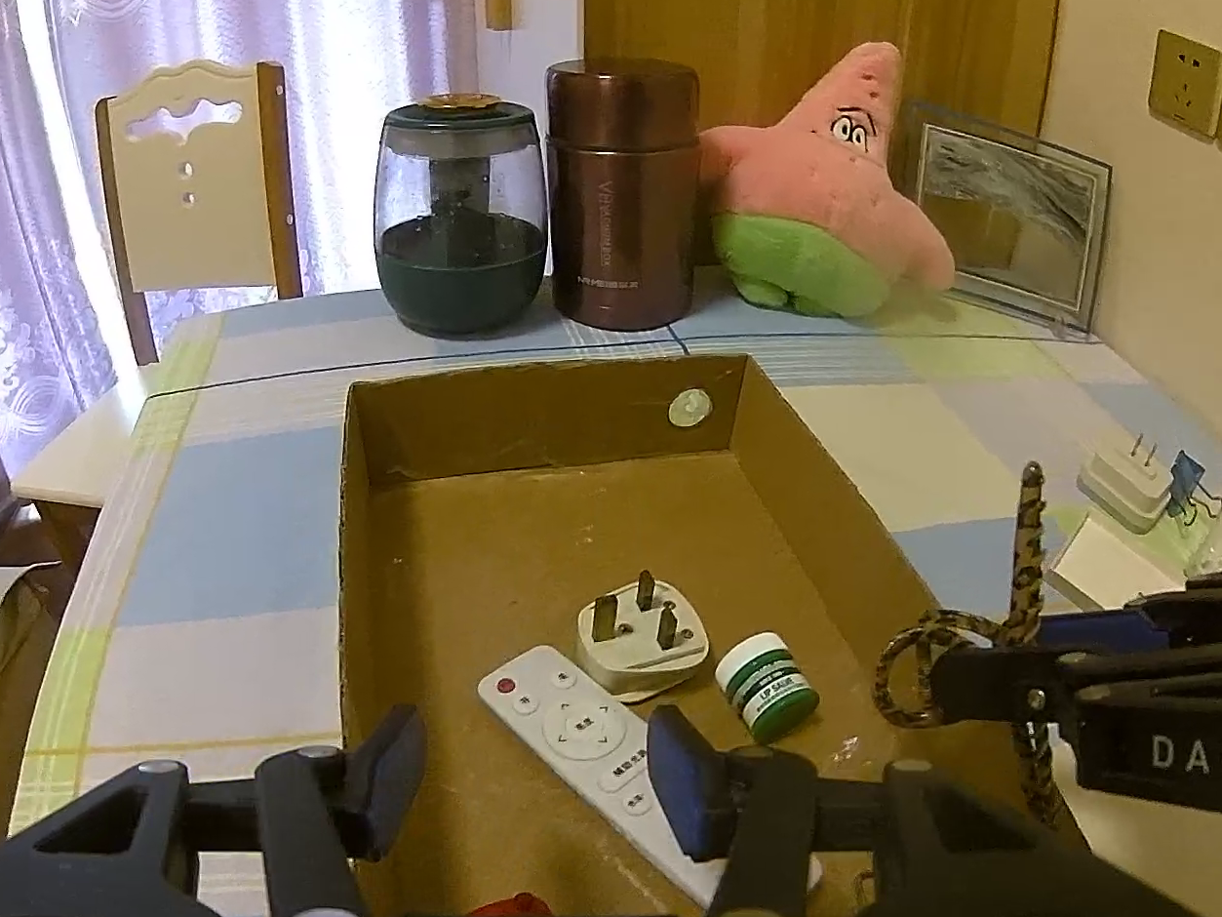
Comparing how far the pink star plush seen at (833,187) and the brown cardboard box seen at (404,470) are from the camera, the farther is the pink star plush.
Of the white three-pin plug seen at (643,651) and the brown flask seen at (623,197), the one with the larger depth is the brown flask.
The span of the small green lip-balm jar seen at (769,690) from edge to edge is 2.9 centimetres.
